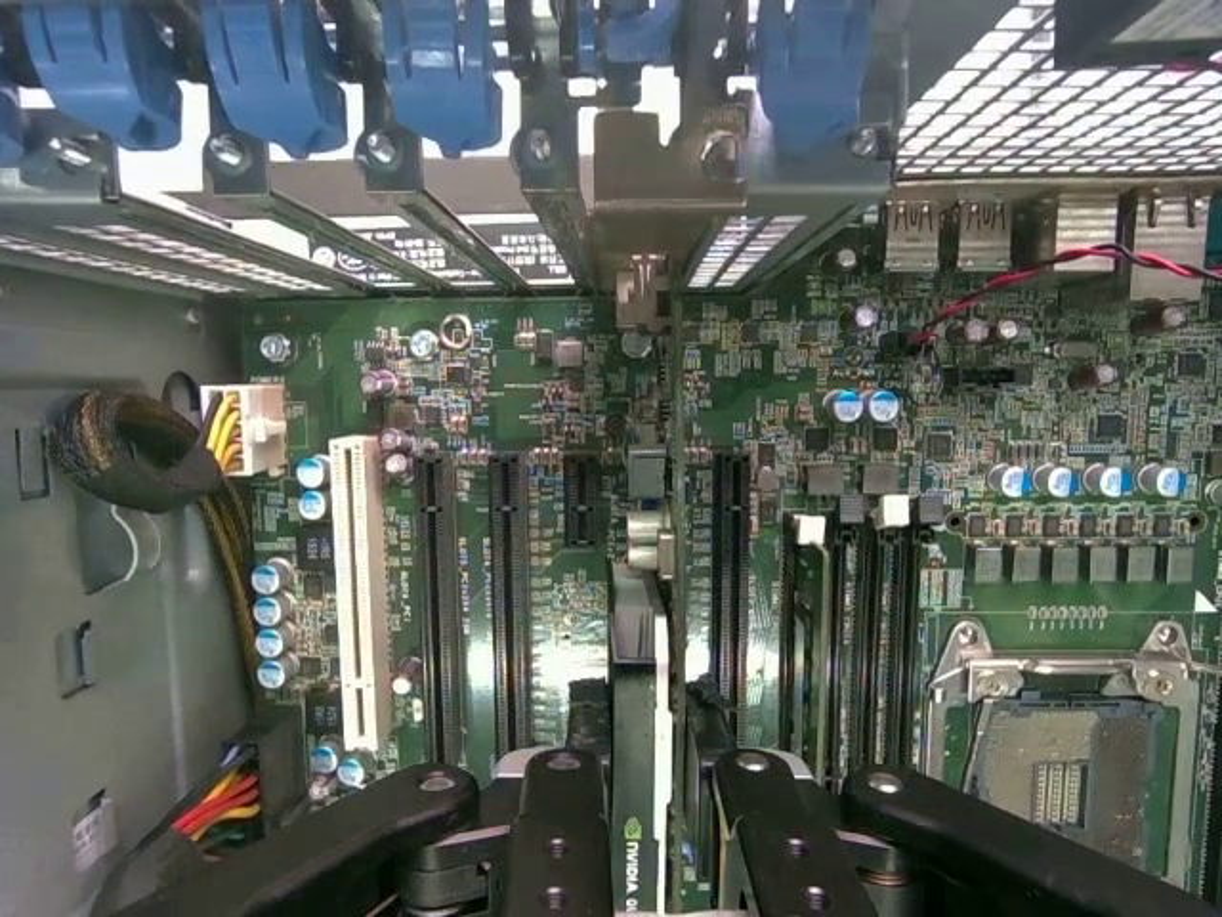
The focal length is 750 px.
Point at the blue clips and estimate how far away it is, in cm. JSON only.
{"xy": [449, 79], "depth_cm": 8.3}
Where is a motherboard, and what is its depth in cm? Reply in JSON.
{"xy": [518, 383], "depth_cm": 20.7}
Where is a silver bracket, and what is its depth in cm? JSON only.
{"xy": [650, 182], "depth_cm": 9.7}
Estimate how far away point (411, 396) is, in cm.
20.9
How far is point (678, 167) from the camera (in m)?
0.097
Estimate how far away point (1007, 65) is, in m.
0.105
